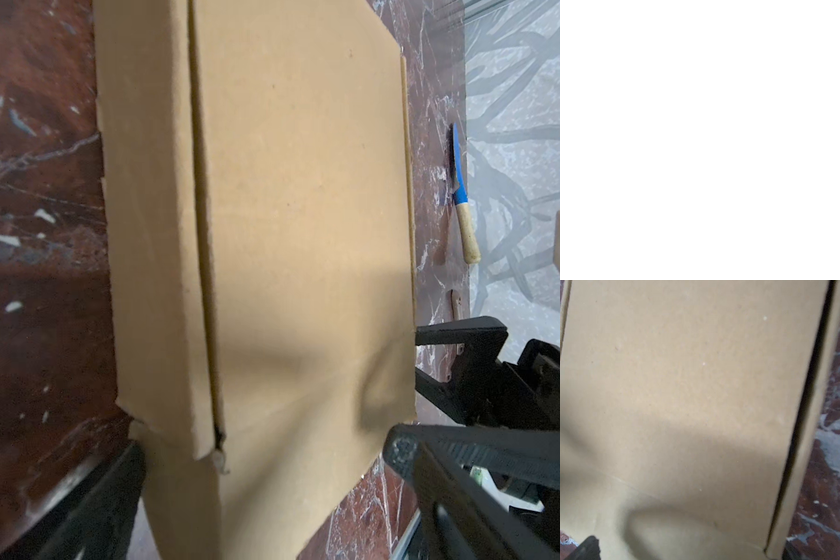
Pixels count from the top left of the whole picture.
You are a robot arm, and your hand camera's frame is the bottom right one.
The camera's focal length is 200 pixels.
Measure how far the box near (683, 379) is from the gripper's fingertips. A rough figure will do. roughly 7 cm
